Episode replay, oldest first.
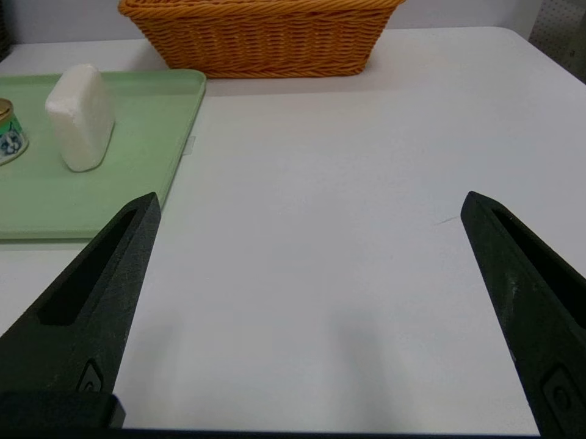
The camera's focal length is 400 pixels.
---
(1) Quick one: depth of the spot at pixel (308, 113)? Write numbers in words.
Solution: Thirty-nine centimetres
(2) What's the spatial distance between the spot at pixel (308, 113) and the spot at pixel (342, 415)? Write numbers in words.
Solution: Twenty-nine centimetres
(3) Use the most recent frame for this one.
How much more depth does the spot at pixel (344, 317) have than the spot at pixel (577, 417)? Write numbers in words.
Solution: Fifteen centimetres
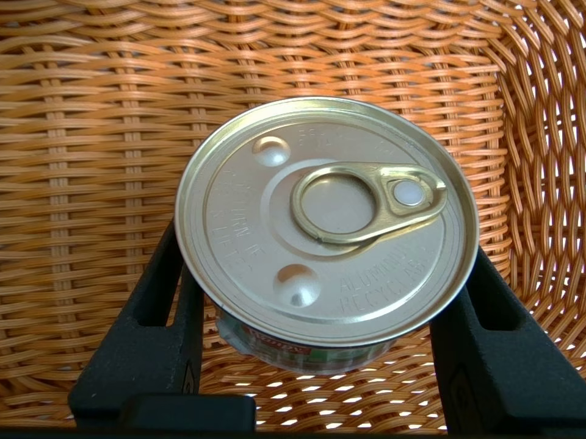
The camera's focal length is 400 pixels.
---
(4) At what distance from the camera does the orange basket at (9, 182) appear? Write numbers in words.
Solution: Thirteen centimetres
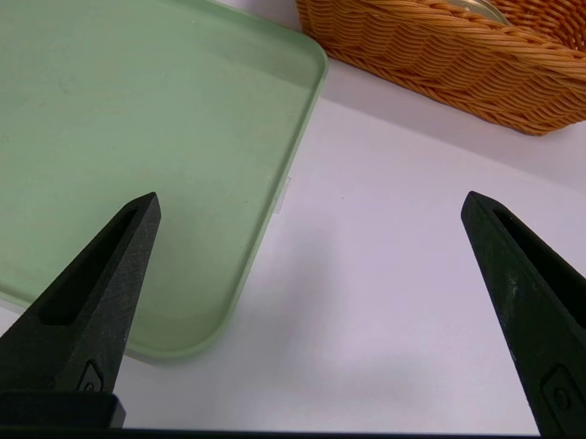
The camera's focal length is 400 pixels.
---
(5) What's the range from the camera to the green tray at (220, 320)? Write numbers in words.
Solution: Twenty-two centimetres
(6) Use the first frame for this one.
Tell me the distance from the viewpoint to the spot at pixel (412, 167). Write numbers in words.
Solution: Thirty-two centimetres
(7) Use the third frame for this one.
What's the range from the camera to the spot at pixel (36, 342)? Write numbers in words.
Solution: Six centimetres
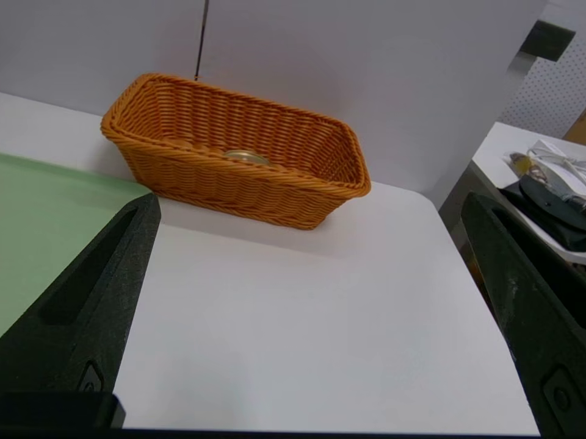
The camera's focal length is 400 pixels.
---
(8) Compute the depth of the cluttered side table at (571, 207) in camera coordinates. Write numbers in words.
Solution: Seventy-one centimetres
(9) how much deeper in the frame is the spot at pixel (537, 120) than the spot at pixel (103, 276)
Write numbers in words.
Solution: One hundred twenty-eight centimetres
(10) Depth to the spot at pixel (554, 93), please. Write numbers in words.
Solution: One hundred thirty-one centimetres
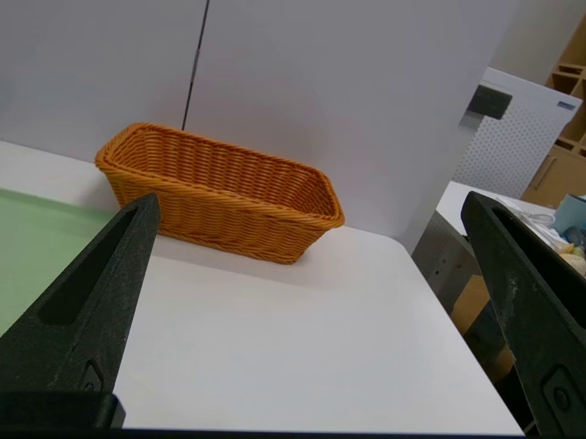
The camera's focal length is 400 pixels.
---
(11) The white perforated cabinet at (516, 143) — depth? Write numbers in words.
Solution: One hundred forty-two centimetres
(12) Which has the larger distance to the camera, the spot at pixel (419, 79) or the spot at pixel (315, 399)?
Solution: The spot at pixel (419, 79)
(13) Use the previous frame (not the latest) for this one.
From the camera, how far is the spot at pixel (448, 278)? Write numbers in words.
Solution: Fifty centimetres
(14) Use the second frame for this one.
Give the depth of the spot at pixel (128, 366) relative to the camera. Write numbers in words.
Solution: Seven centimetres
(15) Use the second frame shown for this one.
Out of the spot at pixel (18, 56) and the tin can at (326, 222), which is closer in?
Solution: The tin can at (326, 222)
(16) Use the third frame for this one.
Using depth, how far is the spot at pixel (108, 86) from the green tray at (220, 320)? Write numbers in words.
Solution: Nineteen centimetres
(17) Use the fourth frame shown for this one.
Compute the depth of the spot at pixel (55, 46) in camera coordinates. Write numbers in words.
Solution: Fifty-one centimetres
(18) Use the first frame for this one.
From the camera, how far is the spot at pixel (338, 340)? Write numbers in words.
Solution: Twenty-one centimetres
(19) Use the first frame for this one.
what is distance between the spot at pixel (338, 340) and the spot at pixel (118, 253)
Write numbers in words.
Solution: Fourteen centimetres
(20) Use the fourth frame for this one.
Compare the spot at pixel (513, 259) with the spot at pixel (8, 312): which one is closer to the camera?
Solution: The spot at pixel (513, 259)
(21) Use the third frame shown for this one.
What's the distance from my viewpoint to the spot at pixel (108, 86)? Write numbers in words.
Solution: Twenty-eight centimetres
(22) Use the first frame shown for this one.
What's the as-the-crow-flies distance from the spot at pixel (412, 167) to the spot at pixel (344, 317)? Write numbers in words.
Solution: Fifteen centimetres
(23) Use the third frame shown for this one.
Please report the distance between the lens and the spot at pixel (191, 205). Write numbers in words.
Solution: Twenty-five centimetres
